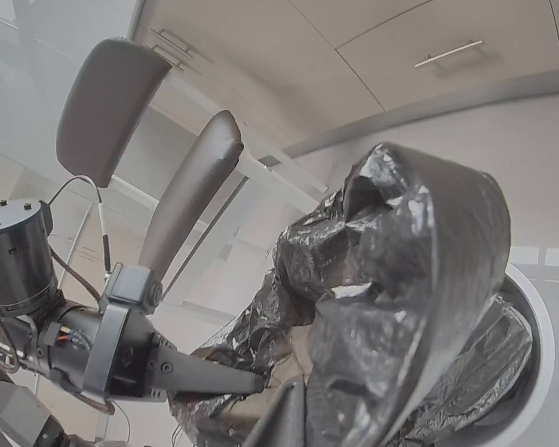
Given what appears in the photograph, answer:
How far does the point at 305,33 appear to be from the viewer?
52.2cm

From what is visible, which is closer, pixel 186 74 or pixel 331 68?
pixel 331 68

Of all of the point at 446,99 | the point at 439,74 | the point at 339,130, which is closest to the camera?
the point at 439,74

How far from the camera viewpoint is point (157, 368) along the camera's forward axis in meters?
0.136

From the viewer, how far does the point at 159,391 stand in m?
0.134

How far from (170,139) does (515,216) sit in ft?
3.973

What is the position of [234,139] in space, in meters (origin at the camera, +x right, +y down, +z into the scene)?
(-0.066, -0.121, 0.367)

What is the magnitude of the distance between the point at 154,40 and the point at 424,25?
0.729 meters

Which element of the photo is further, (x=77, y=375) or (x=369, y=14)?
(x=369, y=14)

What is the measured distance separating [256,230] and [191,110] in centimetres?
56.6

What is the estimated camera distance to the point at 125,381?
0.384 ft

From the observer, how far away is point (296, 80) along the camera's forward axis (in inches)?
26.47

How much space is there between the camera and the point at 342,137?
0.921 metres

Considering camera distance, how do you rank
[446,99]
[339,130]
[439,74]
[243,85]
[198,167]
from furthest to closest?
[339,130] > [243,85] > [446,99] > [439,74] > [198,167]

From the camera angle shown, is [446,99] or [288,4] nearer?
[288,4]

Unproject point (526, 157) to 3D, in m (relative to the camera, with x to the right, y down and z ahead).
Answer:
(0.517, -0.152, 0.399)

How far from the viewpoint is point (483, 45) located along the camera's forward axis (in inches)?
14.13

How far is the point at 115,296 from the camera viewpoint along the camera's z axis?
162 millimetres

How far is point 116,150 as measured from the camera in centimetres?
62.2

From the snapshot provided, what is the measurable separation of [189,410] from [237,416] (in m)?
0.030

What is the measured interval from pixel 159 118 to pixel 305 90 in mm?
689

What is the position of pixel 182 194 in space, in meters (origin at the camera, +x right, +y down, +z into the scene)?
(-0.162, -0.050, 0.423)

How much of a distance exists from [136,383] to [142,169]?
3.449 feet
